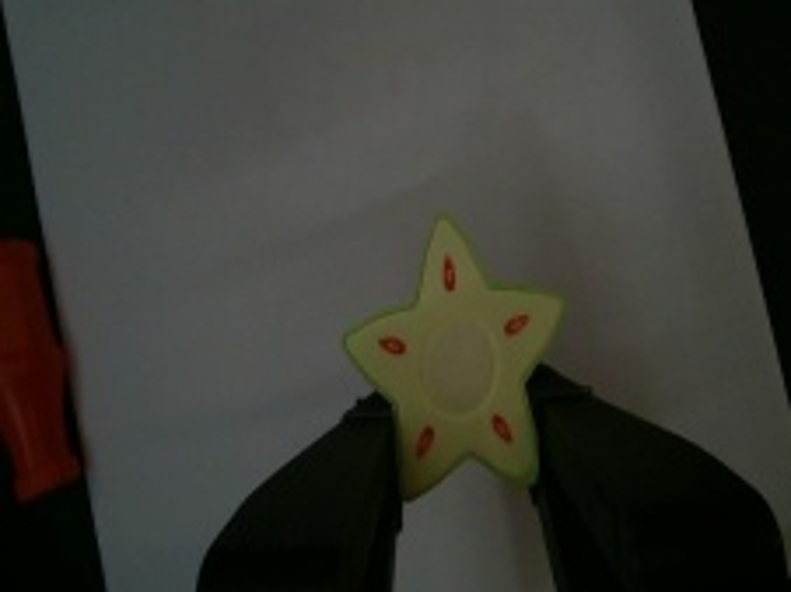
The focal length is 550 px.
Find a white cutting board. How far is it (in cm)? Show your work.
Pixel: (351, 61)
Endpoints: (62, 301), (729, 174)
Span in pixels = √((729 - 62)² + (301 - 174)²) = 679 px
True span ≈ 27.6 cm
Depth = focal length × true span / span in pixels = 550 × 27.6 / 679 = 22.4 cm
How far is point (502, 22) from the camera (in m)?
0.217
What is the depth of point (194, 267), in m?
0.226
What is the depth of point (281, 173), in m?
0.224
